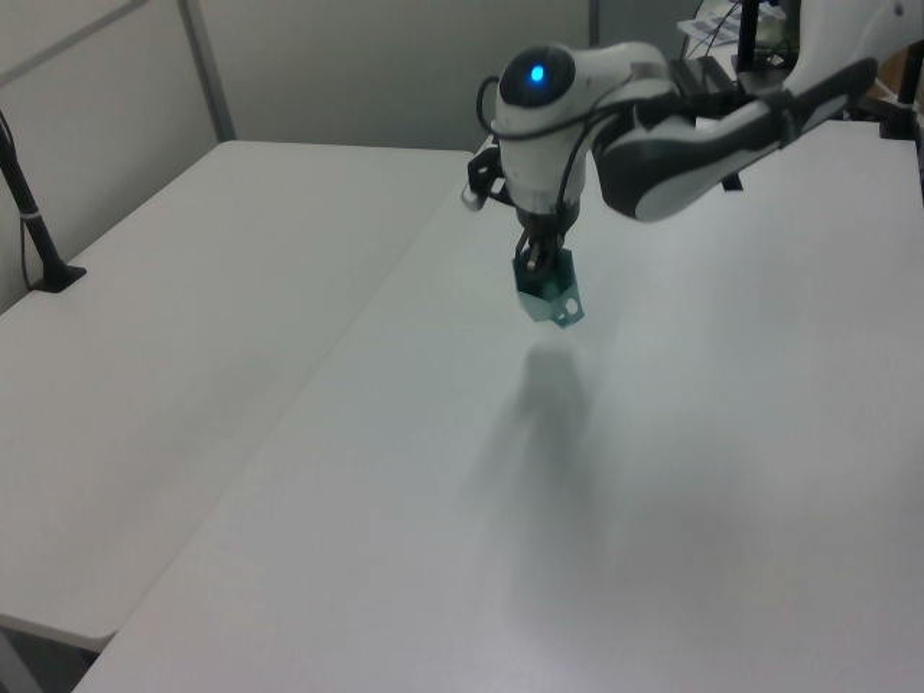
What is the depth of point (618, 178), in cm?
80.4
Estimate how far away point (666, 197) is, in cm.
80.2
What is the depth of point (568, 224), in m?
0.994
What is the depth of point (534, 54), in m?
0.811
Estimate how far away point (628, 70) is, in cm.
82.5
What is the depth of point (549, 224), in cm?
97.9
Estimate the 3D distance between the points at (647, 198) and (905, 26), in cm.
26.7
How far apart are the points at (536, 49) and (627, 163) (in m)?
0.137
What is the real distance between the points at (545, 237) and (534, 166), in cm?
15.7
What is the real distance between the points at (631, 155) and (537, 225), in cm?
20.3
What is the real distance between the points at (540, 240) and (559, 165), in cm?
15.4
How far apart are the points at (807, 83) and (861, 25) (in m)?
0.064
